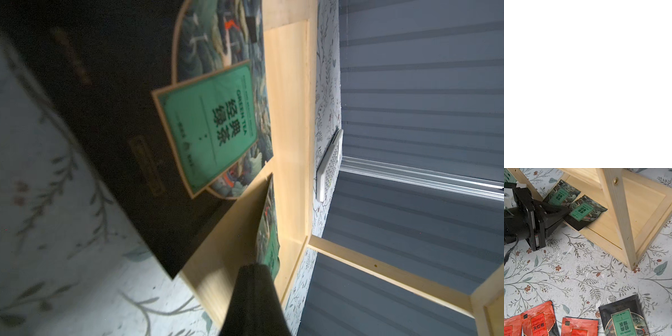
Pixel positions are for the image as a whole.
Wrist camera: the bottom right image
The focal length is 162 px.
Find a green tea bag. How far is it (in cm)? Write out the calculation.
Position in the image: (585, 211)
Opposite edges: (568, 223), (595, 201)
Size in the image = sqrt((595 - 568)**2 + (223 - 201)**2) = 35 px
True size ~ 7.9 cm
Depth = focal length * true size / size in the image = 162 * 7.9 / 35 = 36.6 cm
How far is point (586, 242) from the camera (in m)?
0.388
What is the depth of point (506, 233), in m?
0.289
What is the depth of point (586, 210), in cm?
38.0
